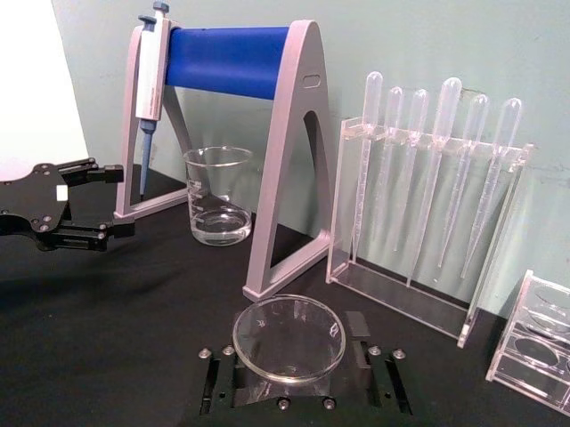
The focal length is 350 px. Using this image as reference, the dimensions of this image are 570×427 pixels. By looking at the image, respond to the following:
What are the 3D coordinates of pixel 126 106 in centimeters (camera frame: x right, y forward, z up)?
(-21.2, 47.3, 14.6)

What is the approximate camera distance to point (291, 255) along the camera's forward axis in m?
0.430

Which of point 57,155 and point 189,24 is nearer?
point 189,24

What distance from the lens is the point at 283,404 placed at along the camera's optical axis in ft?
0.336

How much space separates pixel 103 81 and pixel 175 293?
60.6 centimetres

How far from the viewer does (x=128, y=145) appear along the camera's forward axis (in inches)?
19.12

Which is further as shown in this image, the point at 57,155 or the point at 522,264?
the point at 57,155

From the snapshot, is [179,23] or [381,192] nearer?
[381,192]

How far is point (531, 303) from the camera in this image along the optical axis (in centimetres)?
31.8

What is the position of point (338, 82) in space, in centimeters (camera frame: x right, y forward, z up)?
(6.4, 40.1, 15.1)

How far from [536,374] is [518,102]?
22.1 cm

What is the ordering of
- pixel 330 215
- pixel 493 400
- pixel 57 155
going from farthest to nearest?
pixel 57 155 → pixel 330 215 → pixel 493 400

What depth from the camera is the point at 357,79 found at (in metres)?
0.384

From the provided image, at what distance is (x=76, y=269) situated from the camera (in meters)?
0.420

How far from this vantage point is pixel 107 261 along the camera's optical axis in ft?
1.423

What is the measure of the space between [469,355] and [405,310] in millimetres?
69

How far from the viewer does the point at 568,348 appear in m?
0.304

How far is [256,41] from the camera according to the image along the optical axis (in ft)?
1.128

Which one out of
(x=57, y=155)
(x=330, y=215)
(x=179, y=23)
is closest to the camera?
(x=330, y=215)

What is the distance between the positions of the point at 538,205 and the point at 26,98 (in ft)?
3.295

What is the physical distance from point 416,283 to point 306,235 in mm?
166

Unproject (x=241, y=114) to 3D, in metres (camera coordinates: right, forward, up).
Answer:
(-0.061, 0.523, 0.149)

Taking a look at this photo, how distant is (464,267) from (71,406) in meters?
0.378
